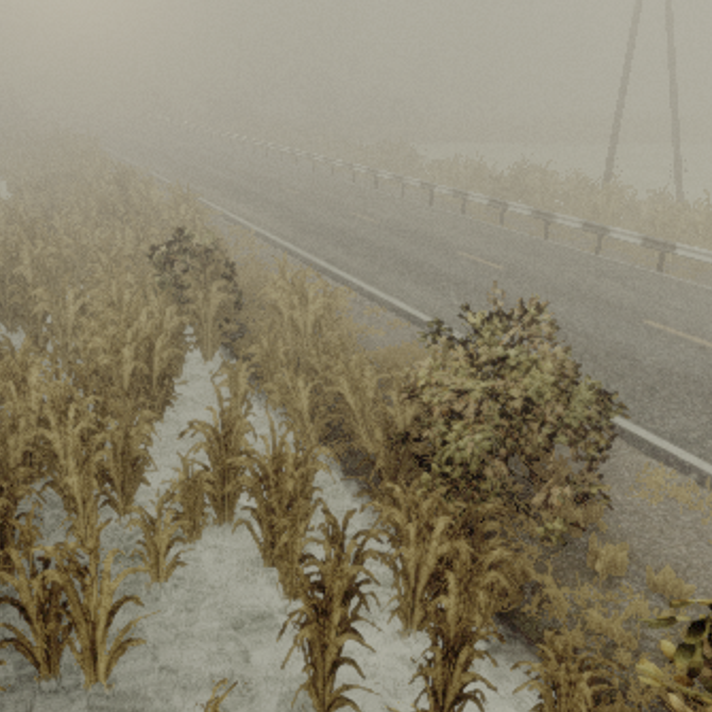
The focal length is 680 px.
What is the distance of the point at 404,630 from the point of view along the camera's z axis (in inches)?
277

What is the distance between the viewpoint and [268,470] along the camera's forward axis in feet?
24.0

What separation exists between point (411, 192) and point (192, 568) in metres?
23.6

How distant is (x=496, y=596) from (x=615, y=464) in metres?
3.49

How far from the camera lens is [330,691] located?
19.9 feet

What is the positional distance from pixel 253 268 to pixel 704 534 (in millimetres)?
10496

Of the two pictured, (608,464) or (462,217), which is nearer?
(608,464)

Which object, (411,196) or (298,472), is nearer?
(298,472)

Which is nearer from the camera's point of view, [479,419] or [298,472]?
[298,472]

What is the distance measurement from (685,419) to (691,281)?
334 inches

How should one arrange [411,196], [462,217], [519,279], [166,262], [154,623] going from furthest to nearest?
1. [411,196]
2. [462,217]
3. [519,279]
4. [166,262]
5. [154,623]

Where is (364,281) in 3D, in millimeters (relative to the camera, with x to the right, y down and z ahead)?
(142, -1829, 16306)

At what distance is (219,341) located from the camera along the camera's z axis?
12.4 m

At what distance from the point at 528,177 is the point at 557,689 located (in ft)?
68.0

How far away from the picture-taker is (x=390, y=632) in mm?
7122

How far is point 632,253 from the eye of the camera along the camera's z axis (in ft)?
65.7

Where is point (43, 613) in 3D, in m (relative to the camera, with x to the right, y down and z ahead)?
(-2.77, 2.25, 5.90)

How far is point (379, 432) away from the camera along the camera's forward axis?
7.94m

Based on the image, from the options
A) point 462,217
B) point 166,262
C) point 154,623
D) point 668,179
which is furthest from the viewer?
point 668,179

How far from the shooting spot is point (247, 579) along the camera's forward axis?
7646 mm

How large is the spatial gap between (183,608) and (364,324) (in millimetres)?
7681
